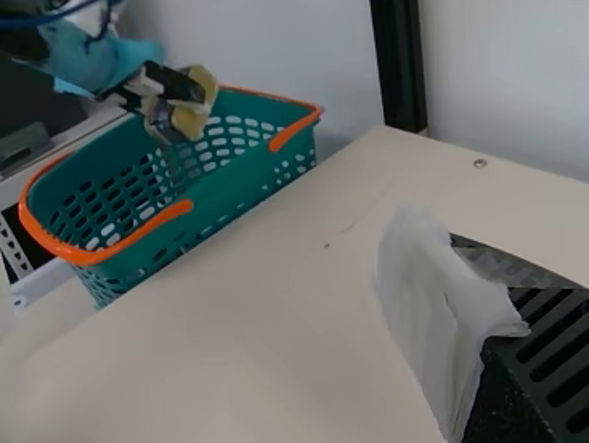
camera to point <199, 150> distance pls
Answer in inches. 38.7
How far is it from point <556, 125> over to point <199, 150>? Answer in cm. 50.5
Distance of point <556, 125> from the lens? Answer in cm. 71.9
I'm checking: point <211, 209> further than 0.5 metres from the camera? Yes
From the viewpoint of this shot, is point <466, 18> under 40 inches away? Yes
